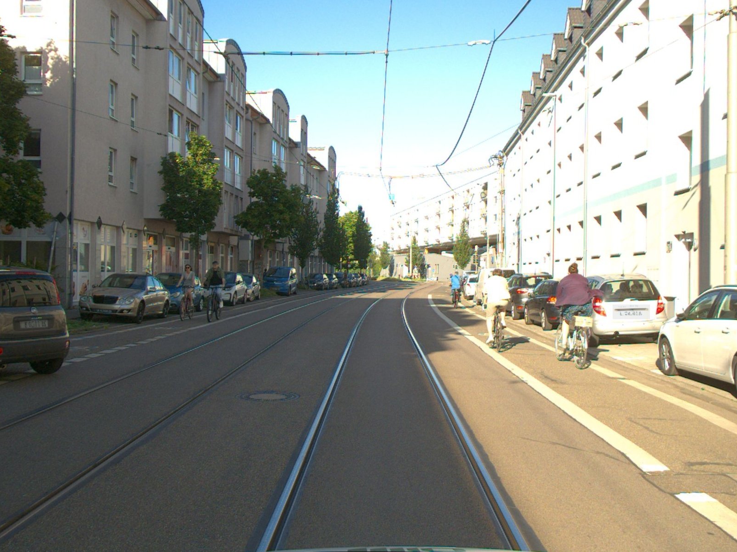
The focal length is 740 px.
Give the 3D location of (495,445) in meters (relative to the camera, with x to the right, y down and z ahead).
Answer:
(1.17, 1.48, 6.81)

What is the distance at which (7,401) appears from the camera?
880 cm

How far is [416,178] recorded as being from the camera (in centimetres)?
4513

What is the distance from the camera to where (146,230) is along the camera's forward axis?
35.0 metres

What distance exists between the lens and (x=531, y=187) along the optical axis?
4621 cm

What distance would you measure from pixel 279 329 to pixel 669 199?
1205 centimetres

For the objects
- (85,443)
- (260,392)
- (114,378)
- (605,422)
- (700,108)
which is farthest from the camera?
(700,108)

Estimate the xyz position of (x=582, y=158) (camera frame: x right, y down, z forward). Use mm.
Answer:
(9287, -4851, 32197)

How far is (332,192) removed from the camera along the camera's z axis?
77412mm

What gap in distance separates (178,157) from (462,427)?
28163 mm

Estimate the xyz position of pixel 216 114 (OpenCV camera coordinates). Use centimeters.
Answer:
(-946, -959, 4609)

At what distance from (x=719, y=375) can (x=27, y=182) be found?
791 inches

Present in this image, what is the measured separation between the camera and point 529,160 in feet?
154

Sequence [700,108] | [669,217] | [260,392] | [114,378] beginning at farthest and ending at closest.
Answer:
[669,217]
[700,108]
[114,378]
[260,392]

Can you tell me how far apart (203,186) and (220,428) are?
91.1ft

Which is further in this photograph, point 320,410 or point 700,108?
point 700,108

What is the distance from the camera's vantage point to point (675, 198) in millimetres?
21569

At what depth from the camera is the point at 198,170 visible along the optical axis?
3358cm

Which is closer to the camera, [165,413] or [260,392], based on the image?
[165,413]

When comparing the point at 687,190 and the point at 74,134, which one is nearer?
the point at 687,190

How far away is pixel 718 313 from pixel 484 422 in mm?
4750

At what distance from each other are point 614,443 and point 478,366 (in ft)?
18.6

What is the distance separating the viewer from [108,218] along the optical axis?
30.8 metres
